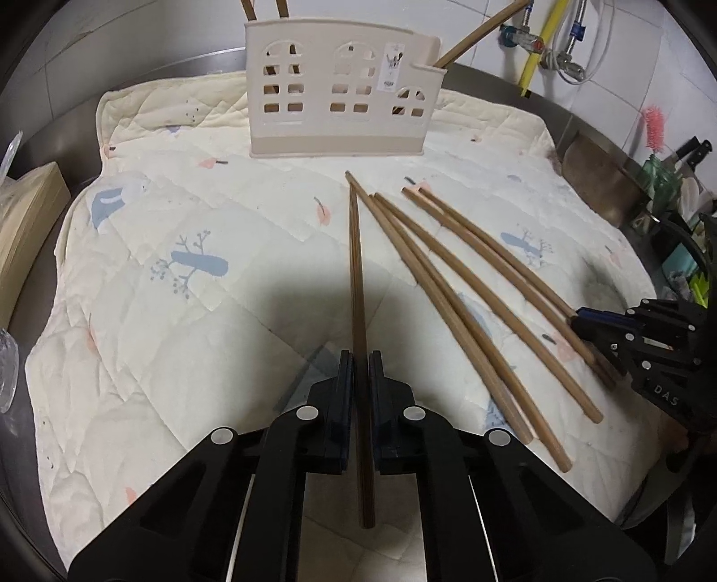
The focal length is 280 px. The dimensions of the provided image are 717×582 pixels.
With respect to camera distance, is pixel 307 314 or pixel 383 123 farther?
pixel 383 123

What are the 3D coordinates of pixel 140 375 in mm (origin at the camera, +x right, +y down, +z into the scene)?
(-118, 46, 107)

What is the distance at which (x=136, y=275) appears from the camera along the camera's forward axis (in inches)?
5.59

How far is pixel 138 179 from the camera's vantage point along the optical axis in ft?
0.645

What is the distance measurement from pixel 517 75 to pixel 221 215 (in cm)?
53.9

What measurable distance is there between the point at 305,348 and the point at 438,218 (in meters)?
0.146

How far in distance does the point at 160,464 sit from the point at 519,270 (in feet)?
0.848

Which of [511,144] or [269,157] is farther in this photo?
[511,144]

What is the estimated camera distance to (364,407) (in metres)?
0.117

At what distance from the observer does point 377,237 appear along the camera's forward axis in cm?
19.1

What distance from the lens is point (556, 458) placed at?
103 millimetres

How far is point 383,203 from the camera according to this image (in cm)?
21.1

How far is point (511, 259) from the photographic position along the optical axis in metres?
0.191

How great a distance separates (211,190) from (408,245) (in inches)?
6.75

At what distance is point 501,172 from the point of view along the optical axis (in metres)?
0.301

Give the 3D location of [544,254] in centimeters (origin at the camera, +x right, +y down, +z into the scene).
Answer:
(16.8, -3.2, 21.1)

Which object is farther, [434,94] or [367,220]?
[434,94]
